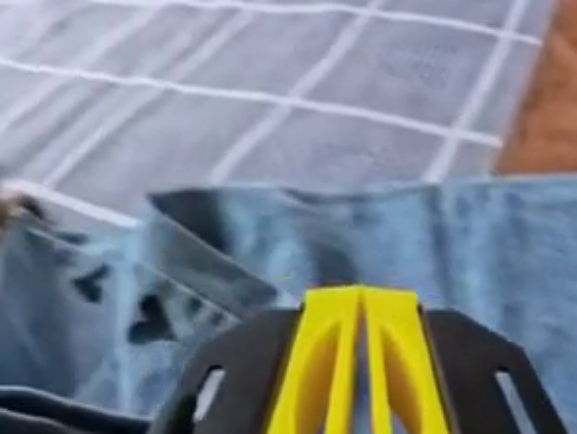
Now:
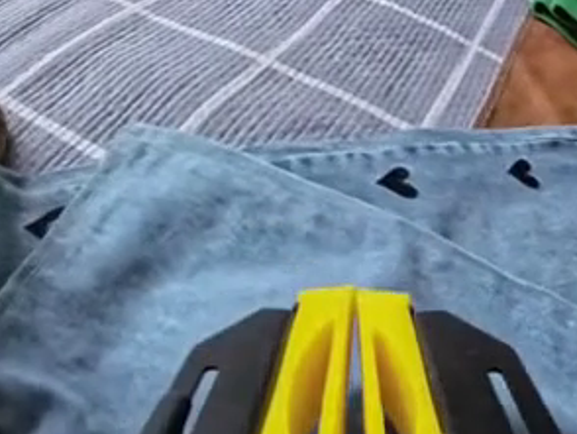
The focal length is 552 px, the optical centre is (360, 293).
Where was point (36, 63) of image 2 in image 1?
[74, 154]
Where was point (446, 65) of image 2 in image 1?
[478, 60]
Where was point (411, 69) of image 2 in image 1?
[440, 73]
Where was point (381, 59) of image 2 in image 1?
[409, 72]
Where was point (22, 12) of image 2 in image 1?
[61, 112]
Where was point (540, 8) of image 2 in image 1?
out of view
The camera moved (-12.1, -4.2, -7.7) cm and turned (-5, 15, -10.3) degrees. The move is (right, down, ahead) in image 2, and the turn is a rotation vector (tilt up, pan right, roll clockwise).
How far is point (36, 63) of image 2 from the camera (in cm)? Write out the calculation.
Same point in image 1: (74, 154)
Lens distortion: too large to triangulate
Depth ≈ 80.8 cm
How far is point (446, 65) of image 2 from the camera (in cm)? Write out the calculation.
Same point in image 1: (478, 60)
Lens distortion: too large to triangulate
Depth ≈ 103.9 cm
